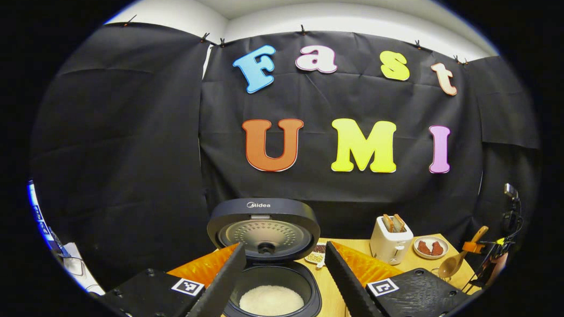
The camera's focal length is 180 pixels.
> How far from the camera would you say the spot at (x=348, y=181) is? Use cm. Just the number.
77.0
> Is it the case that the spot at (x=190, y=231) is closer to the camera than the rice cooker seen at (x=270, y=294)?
nope
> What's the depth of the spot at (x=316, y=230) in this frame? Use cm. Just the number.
27.0
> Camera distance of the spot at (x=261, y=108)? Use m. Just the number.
0.830
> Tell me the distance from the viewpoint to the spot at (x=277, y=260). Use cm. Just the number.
34.5
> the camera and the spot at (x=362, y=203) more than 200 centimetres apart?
nope
